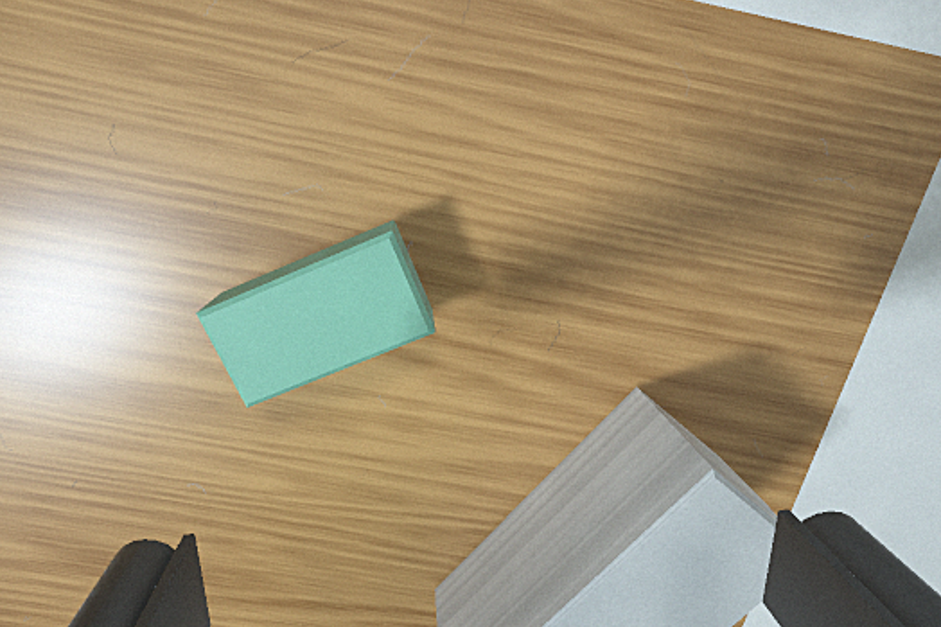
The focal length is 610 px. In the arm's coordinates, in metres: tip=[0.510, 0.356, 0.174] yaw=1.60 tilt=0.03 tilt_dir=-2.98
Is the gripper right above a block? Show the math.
Block: at (318, 315)
Where the gripper would land: (448, 360)
Offset right in the picture ≈ -0.033 m
Offset up in the picture ≈ 0.022 m
Picture right, in the arm's axes = (cos(yaw), sin(yaw)) = (cos(1.60), sin(1.60)) = (-0.029, 1.000)
Picture up, in the arm's axes = (-sin(yaw), cos(yaw)) = (-1.000, -0.029)
Move = offset right · picture right + offset up · picture up = -0.033 · (-0.029, 1.000) + 0.022 · (-1.000, -0.029) = (-0.021, -0.034) m
Goal = tip + move = (0.510, 0.356) + (-0.021, -0.034) = (0.489, 0.322) m
Distance to move = √((-0.021)² + (-0.034)²) = 0.040 m
Lined up (within 0.02 m)? 0.040 ≥ 0.02, so no
